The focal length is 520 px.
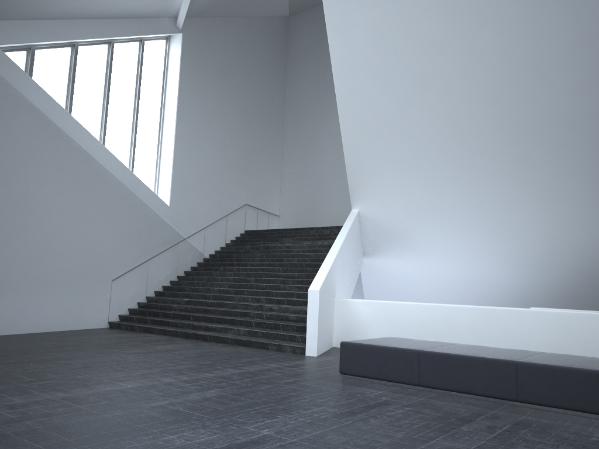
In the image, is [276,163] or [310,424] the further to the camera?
[276,163]

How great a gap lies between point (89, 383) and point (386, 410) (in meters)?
3.56

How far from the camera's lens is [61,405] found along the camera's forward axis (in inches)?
203

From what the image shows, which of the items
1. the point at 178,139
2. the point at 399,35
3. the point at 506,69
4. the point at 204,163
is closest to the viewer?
the point at 506,69

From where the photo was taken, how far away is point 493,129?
35.5ft

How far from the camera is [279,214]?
24587 mm

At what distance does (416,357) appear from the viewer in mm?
6425

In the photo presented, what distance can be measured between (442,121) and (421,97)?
73 cm

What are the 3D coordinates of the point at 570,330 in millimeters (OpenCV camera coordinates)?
(4593, 1802, 8806)

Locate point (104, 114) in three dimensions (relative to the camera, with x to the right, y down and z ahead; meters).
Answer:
(-5.51, -3.11, 14.65)

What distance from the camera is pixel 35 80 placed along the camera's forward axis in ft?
41.4

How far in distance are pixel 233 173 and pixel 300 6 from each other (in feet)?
31.4

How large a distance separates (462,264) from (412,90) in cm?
564

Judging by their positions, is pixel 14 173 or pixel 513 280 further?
pixel 513 280

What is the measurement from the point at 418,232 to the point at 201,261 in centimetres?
779

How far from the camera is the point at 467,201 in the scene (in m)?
12.8

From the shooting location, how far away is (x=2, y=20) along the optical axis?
36.5ft

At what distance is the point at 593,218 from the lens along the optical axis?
1093 centimetres

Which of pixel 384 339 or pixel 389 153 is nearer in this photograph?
pixel 384 339

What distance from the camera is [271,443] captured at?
421 cm

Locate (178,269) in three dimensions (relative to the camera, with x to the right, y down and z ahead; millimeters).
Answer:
(-3983, 1488, 17024)

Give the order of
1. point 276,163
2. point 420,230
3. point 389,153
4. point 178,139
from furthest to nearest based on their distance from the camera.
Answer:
1. point 276,163
2. point 178,139
3. point 420,230
4. point 389,153

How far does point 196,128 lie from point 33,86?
22.1 ft
